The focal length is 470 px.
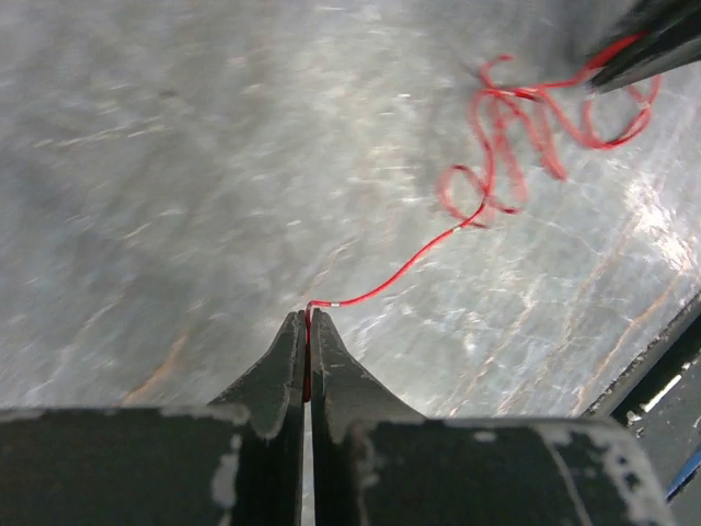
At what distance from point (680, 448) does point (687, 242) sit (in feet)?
0.41

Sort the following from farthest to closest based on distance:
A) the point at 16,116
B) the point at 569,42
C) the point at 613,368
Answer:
the point at 613,368
the point at 569,42
the point at 16,116

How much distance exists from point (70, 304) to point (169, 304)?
31 millimetres

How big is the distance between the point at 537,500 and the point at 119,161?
0.14 metres

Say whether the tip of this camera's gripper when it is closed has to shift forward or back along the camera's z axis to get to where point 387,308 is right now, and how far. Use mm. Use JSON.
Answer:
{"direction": "forward", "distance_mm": 40}

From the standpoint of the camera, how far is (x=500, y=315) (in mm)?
209

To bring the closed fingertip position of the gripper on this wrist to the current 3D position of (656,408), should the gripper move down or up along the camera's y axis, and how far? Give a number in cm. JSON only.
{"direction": "down", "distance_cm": 5.8}

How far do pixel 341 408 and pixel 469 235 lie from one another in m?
0.13

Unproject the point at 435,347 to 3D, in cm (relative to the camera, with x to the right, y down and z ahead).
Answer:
(3.5, 3.6, 20.2)

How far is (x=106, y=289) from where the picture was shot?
5.91 inches

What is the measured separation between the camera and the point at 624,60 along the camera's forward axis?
6.44 inches

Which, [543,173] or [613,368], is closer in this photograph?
[543,173]

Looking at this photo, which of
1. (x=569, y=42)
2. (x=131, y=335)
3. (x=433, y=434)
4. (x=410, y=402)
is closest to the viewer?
(x=433, y=434)

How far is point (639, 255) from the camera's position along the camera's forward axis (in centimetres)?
22.6

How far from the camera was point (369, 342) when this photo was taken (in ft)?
0.62

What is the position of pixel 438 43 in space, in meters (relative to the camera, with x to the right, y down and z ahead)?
(0.030, -0.076, 0.165)

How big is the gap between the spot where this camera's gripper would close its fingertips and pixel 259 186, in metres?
0.05

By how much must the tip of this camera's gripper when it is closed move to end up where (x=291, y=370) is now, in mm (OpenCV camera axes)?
(2, 2, -52)

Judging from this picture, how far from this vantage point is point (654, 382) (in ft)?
0.85

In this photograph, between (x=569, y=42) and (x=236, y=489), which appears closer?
(x=236, y=489)

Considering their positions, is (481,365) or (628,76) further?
(481,365)

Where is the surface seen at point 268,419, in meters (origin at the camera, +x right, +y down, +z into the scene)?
(-0.013, 0.024, 0.072)

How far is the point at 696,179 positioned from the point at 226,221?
0.21 meters

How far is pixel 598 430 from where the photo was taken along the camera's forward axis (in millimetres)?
34

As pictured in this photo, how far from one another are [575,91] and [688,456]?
0.23 meters

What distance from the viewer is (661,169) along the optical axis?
8.47 inches

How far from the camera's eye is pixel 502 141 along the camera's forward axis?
0.605 ft
